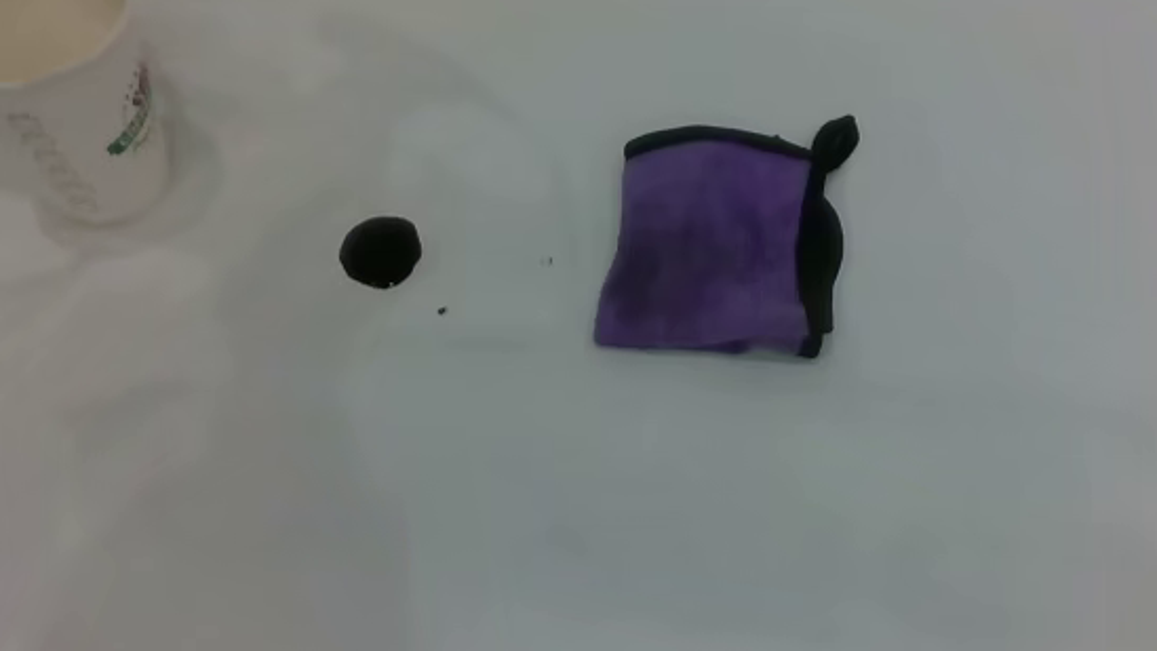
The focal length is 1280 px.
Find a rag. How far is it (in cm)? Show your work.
Pixel: (711, 274)
Edge pixels: (620, 227), (841, 237)
Size in pixels = sqrt((841 - 620)**2 + (237 - 227)**2) = 221 px
Actual size ~ 10.3 cm
Distance from the camera = focal length * actual size / size in pixels = 1280 * 10.3 / 221 = 59.7 cm
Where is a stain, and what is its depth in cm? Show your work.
Pixel: (380, 251)
Edge pixels: (340, 252), (422, 252)
Size in pixels = 422 - 340 = 82 px
Actual size ~ 3.9 cm
Distance from the camera = focal length * actual size / size in pixels = 1280 * 3.9 / 82 = 60.9 cm
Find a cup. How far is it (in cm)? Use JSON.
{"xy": [70, 95], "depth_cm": 53.6}
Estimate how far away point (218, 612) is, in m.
0.519
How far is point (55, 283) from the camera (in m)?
0.610
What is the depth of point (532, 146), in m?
0.641
